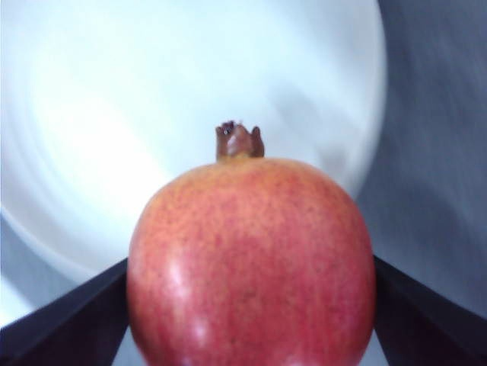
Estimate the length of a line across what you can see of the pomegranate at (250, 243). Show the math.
Physical size ≈ 7.0 cm
Endpoints: (131, 243), (370, 243)
Apparent size = 370 - 131 = 239 px
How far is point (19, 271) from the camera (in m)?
0.200
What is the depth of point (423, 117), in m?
0.168
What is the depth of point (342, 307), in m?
0.086
